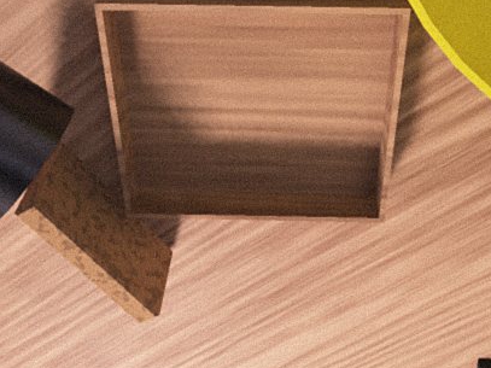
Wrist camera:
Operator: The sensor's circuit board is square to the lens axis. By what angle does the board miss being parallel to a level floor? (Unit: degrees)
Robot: Approx. 39°.
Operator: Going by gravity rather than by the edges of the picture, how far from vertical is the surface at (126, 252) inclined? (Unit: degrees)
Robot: Approx. 0°.
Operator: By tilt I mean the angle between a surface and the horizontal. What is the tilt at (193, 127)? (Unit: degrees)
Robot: Approx. 0°.
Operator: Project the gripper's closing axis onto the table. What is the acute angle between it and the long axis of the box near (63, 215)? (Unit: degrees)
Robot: Approx. 56°.
